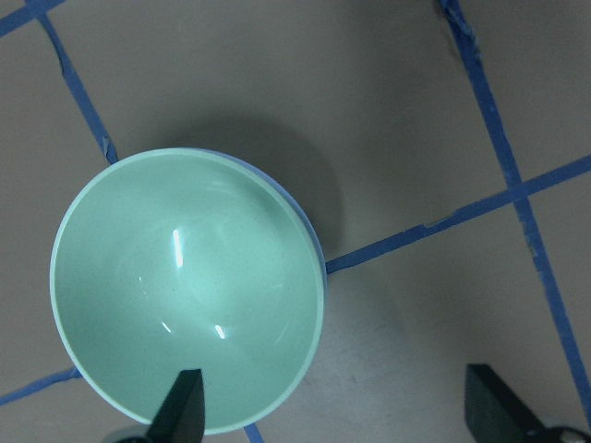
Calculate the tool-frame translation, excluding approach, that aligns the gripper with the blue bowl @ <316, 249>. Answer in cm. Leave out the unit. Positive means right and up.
(-0.3, 3.6)

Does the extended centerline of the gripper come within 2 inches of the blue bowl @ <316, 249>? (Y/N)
Y

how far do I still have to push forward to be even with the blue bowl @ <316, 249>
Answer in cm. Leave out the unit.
6.9

